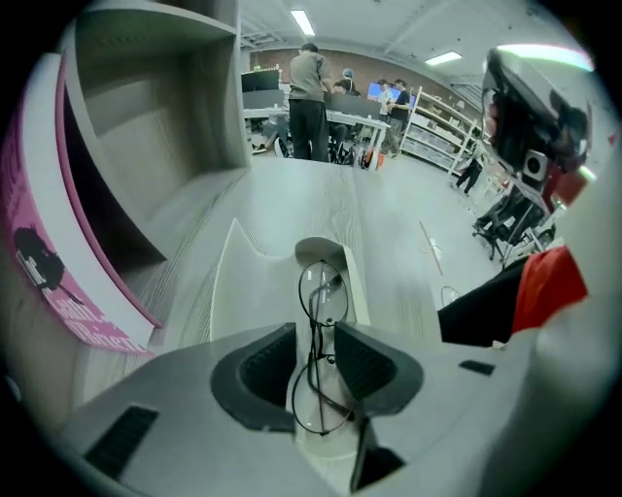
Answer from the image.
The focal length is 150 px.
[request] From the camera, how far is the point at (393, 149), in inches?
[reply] 120.4
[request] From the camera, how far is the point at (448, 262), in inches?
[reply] 39.8
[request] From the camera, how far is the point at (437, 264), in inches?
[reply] 39.3
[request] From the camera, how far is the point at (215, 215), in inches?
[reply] 7.6
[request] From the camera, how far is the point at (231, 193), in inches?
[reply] 8.9
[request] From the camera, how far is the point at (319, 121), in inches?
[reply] 45.4
